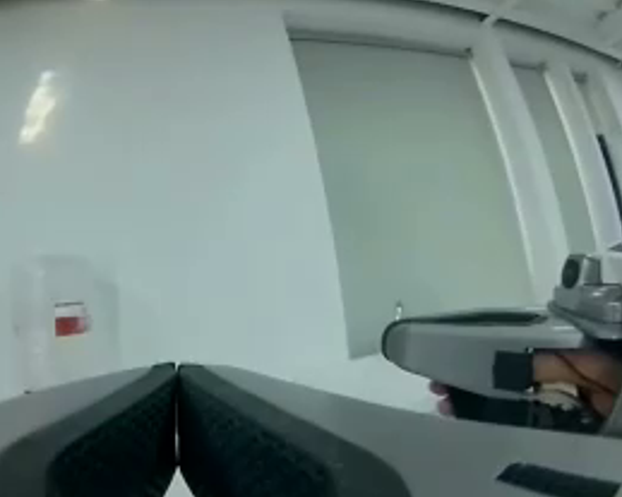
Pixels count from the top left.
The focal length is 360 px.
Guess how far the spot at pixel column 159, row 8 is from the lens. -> Close to 1.48 m.
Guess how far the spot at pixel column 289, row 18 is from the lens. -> Close to 1.85 m.
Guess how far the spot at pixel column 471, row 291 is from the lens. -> Close to 2.20 m.
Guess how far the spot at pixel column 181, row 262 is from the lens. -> Close to 1.37 m.
